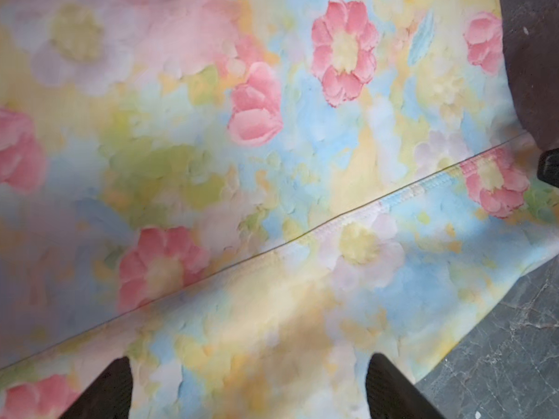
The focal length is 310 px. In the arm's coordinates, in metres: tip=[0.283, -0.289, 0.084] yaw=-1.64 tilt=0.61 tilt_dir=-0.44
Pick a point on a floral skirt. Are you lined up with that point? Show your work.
Floral skirt: at (241, 189)
Where the gripper would land if lowered vertically: (213, 315)
Offset right in the picture ~ 0.013 m
Offset up in the picture ~ 0.060 m
Picture right, in the arm's axes = (cos(yaw), sin(yaw)) = (cos(-1.64), sin(-1.64)) = (-0.069, -0.998)
Picture up, in the arm's axes = (-sin(yaw), cos(yaw)) = (0.998, -0.069)
Move = offset right * picture right + offset up * picture up = 0.013 * (-0.069, -0.998) + 0.060 * (0.998, -0.069) = (0.059, -0.017) m
New position = tip + move = (0.283, -0.289) + (0.059, -0.017) = (0.342, -0.306) m
Distance to move = sqrt(0.059**2 + (-0.017)**2) = 0.061 m
Lined up (within 0.02 m)? 0.061 >= 0.02, so no
